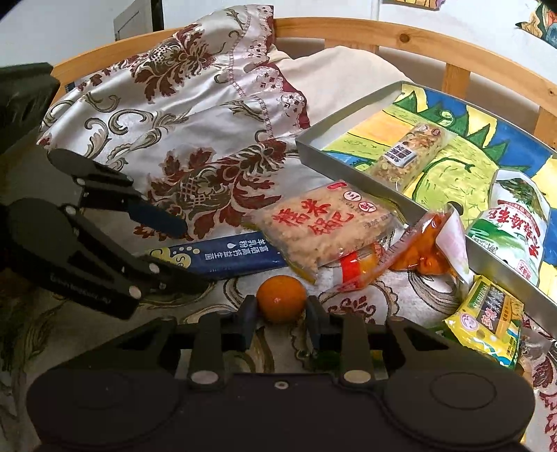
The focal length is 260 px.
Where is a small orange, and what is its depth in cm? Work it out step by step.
Position in the image: (281, 302)
Edges: (278, 275), (286, 323)
Size in the image = √((286 − 278)² + (323 − 275)²) = 49 px
Actual size ≈ 2.8 cm
Distance = focal length × actual size ÷ size in the image = 260 × 2.8 ÷ 49 = 14.9 cm
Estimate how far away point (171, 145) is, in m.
0.277
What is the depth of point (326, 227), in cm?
19.1
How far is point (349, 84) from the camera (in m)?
0.376
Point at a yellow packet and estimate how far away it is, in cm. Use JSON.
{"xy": [491, 319], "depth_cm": 11.2}
